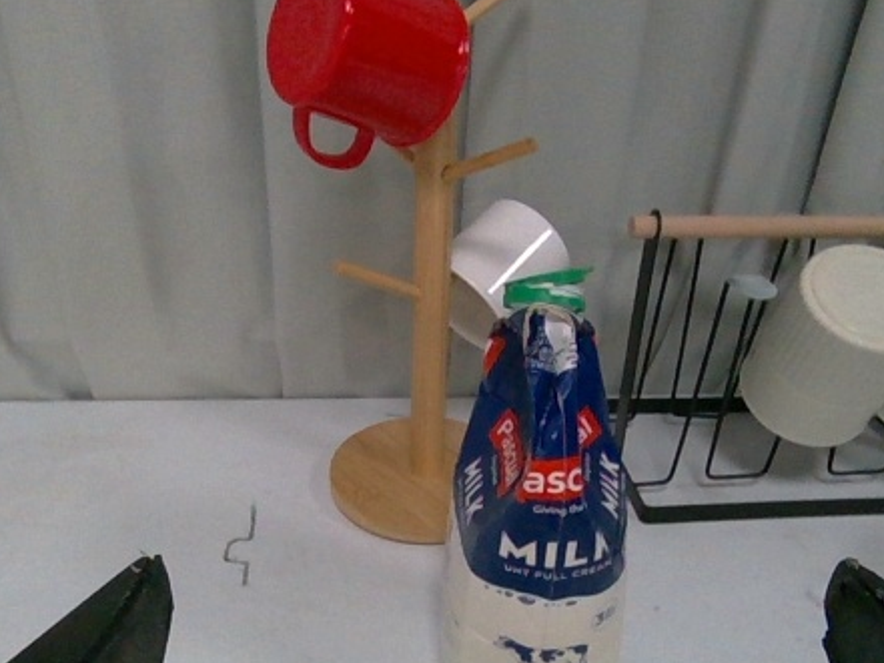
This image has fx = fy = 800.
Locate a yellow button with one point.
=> not in the image
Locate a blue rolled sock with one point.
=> not visible
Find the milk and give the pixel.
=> (542, 545)
